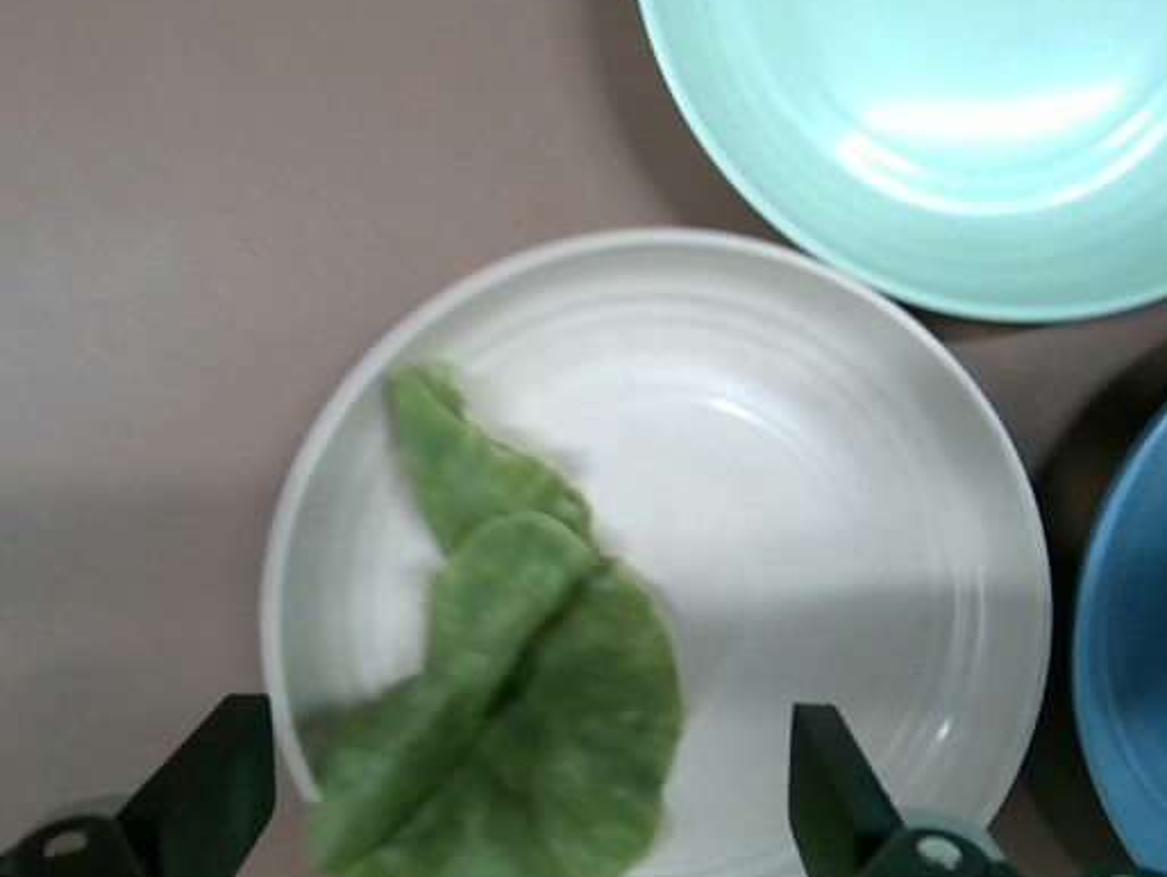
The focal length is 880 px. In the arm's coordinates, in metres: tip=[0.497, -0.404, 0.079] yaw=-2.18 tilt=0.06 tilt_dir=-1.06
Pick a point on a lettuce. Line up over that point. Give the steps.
Lettuce: pixel (514, 721)
Where the gripper would land: (543, 642)
Gap right in the image ≈ -0.008 m
Gap up in the image ≈ -0.022 m
Image right, in the arm's axes = (cos(yaw), sin(yaw)) = (cos(-2.18), sin(-2.18)) = (-0.572, -0.820)
Image up, in the arm's axes = (-sin(yaw), cos(yaw)) = (0.820, -0.572)
Move = gap right × image right + gap up × image up = -0.008 × (-0.572, -0.820) + (-0.022) × (0.820, -0.572) = (-0.013, 0.019) m
New position = tip + move = (0.497, -0.404) + (-0.013, 0.019) = (0.484, -0.385) m
Length of the move = √((-0.013)² + 0.019²) = 0.023 m
Lined up to begin with (within 0.02 m)? 0.023 ≥ 0.02, so no
